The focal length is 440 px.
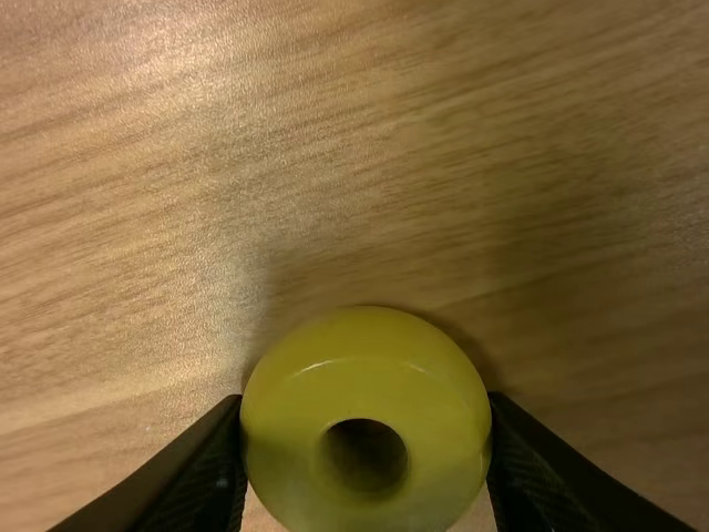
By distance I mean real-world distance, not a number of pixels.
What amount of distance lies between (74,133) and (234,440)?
0.07 metres

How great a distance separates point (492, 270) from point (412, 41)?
4.5 centimetres

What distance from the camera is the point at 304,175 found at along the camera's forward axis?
0.08 m

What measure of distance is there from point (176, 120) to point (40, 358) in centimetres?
6.3

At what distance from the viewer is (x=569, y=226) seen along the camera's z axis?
0.275 ft

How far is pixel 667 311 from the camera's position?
8.7cm

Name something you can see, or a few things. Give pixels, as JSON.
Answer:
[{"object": "yellow ring", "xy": [427, 382]}]

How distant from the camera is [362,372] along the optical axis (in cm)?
7.5

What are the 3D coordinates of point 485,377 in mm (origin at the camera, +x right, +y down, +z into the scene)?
(27, 24, 93)

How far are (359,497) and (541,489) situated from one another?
3.5 centimetres

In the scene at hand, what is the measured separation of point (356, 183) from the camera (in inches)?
3.25

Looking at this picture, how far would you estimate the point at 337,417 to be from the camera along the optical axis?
77 mm

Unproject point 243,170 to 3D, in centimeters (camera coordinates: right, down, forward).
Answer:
(-2.2, -1.8, 8.3)

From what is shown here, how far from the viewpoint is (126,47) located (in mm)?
78

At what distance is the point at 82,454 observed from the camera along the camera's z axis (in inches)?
4.06
